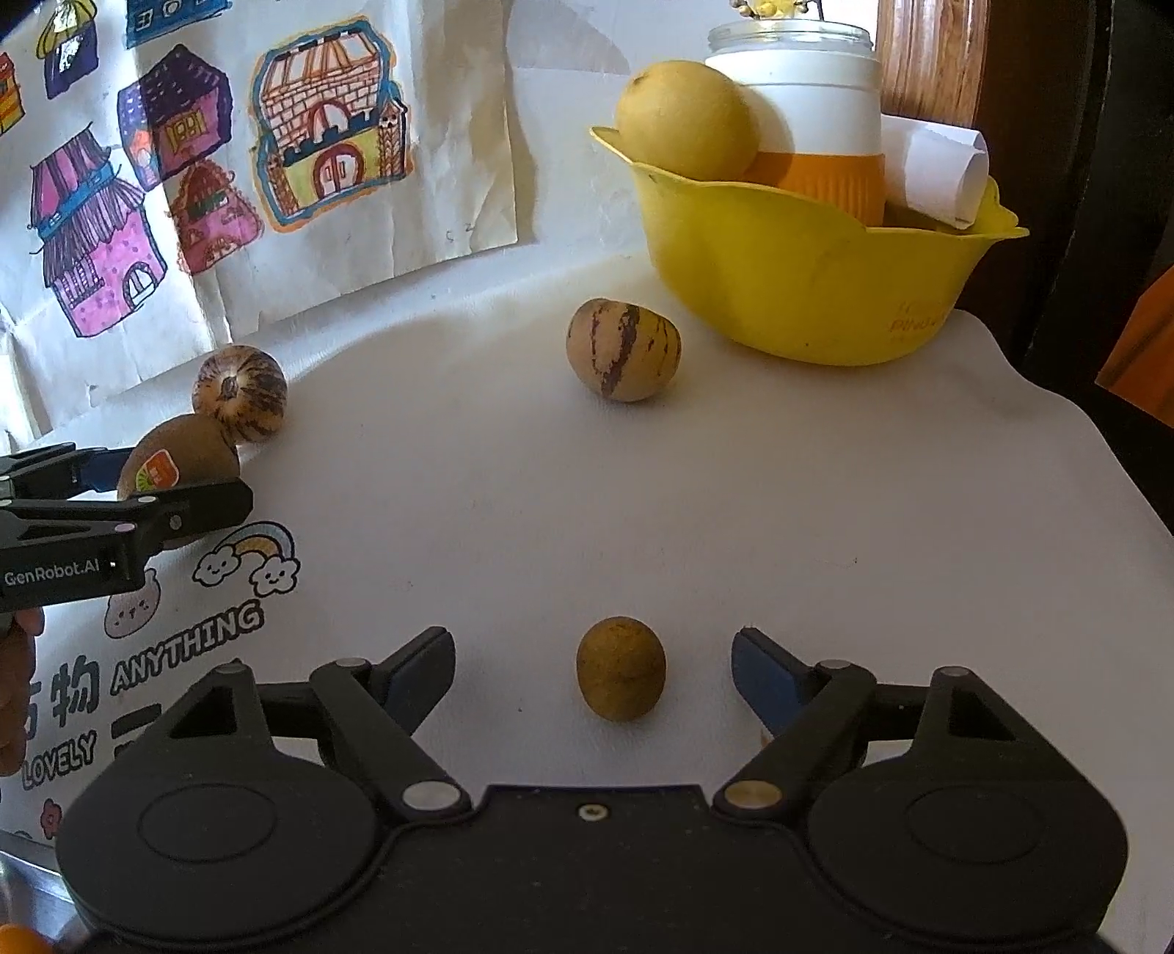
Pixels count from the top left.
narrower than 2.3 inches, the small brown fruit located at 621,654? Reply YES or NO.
YES.
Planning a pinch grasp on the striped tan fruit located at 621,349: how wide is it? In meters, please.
0.048 meters.
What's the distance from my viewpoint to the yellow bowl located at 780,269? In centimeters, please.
19.4 centimeters.
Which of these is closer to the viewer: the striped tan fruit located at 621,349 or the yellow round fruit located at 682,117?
The yellow round fruit.
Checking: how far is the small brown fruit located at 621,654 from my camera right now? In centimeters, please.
14.4 centimeters.
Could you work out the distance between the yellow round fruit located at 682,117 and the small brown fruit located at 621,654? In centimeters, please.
18.3 centimeters.
